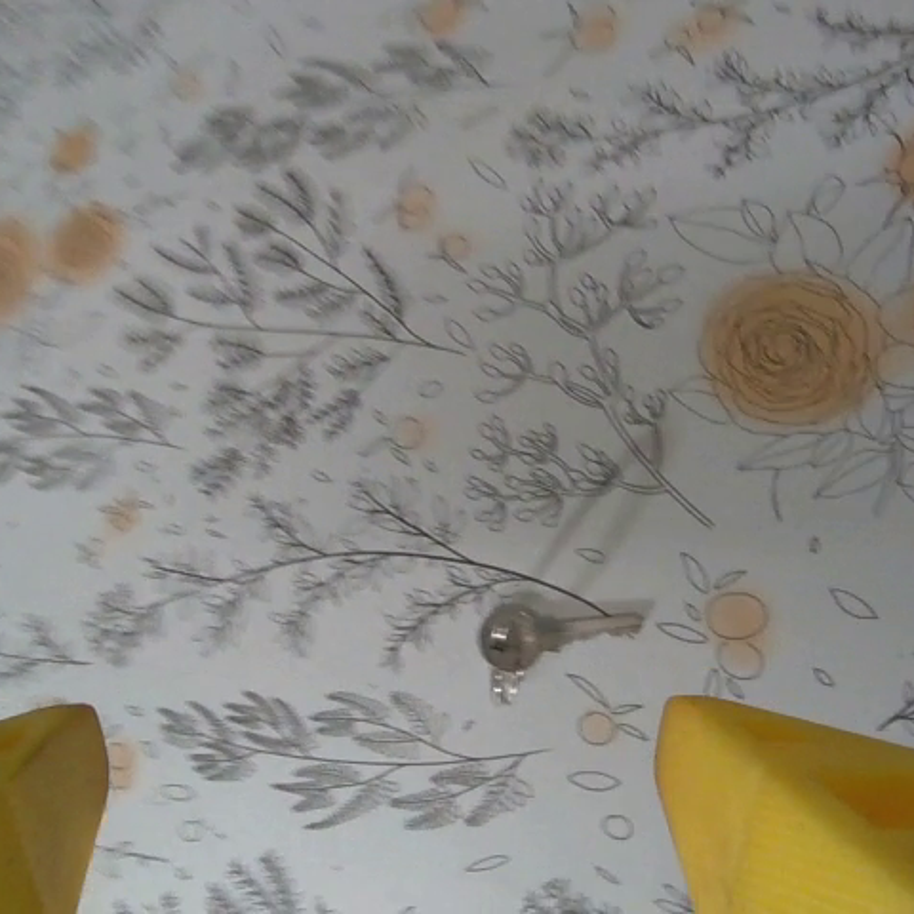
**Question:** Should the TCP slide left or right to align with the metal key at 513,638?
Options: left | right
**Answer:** right

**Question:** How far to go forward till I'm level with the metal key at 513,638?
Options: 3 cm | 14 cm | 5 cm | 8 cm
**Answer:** 8 cm

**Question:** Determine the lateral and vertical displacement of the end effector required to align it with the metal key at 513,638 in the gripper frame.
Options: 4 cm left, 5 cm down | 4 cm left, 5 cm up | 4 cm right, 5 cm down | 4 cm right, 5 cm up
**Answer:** 4 cm right, 5 cm down

